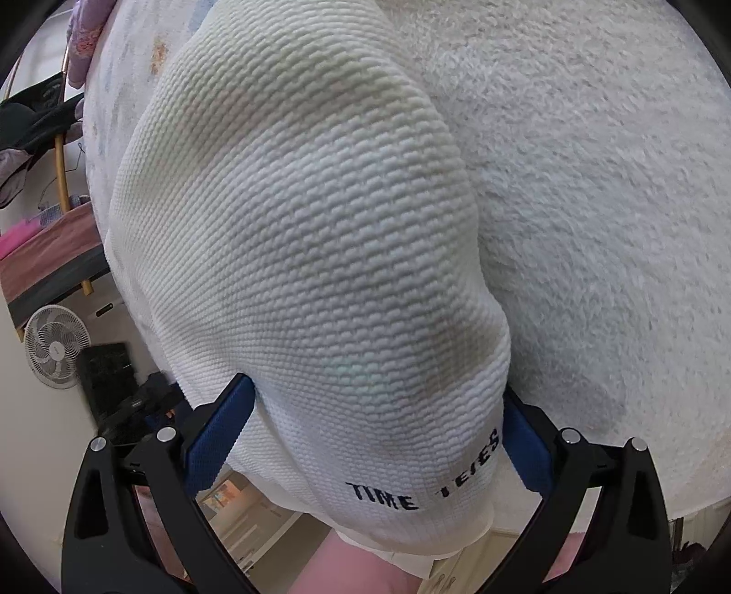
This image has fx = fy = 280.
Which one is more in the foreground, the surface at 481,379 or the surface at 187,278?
surface at 481,379

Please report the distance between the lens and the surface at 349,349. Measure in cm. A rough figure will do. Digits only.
7

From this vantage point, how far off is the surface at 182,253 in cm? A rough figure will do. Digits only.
9

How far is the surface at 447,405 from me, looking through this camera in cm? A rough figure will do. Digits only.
7

